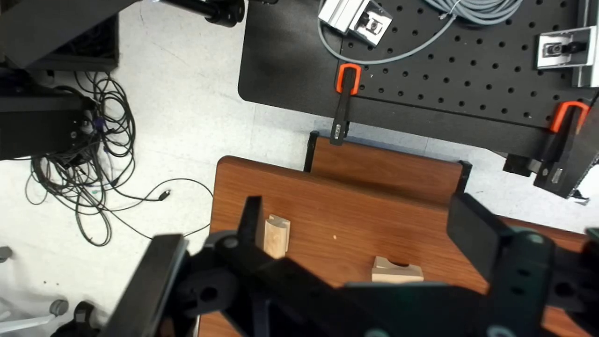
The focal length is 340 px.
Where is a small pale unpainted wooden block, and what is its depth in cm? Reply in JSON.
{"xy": [390, 273], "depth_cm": 44.6}
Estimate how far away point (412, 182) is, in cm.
105.2
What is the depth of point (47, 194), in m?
1.588
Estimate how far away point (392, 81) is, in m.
0.459
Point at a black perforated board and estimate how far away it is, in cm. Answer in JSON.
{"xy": [471, 76], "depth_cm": 43.5}
